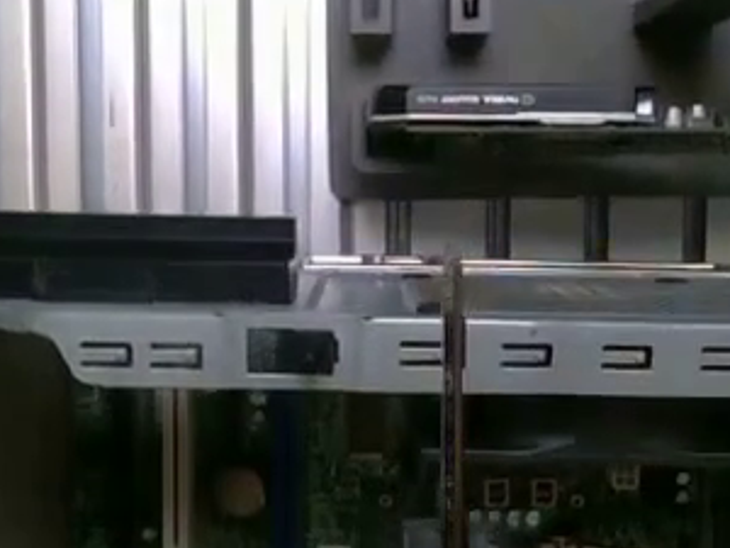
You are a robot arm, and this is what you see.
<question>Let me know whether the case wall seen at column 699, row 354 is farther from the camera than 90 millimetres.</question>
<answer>Yes</answer>
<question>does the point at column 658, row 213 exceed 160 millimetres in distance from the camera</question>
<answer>Yes</answer>
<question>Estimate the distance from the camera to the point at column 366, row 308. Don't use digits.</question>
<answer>Two hundred twenty-six millimetres</answer>
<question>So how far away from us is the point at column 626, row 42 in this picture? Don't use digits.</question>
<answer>Three hundred sixty-four millimetres</answer>
